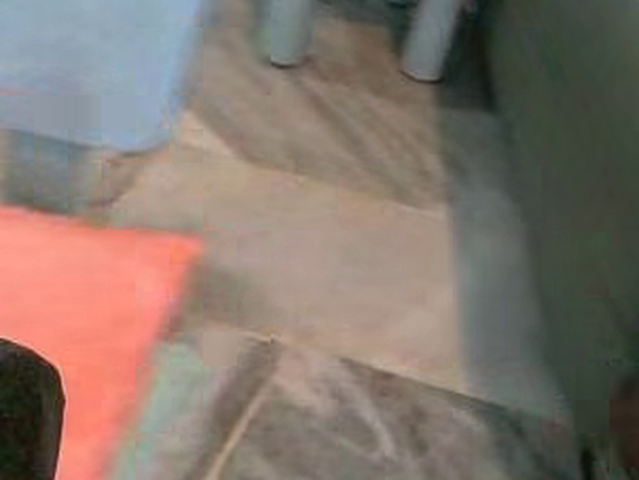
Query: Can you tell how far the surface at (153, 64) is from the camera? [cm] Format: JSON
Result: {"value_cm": 48.0}
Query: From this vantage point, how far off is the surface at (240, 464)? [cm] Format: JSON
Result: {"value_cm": 91.5}
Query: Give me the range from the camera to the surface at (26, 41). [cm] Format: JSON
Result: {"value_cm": 48.0}
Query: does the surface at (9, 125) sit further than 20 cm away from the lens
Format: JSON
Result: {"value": true}
